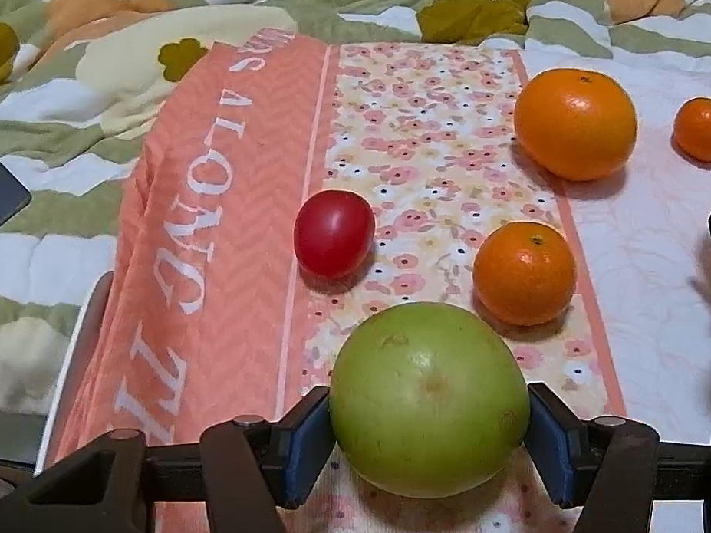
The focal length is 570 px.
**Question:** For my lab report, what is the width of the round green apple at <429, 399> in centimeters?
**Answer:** 4.6cm

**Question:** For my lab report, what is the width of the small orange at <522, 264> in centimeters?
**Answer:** 3.6cm

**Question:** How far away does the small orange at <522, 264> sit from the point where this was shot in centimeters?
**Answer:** 18.9cm

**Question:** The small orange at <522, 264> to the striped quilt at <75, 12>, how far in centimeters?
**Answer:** 80.1cm

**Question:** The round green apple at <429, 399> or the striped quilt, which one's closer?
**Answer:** the round green apple

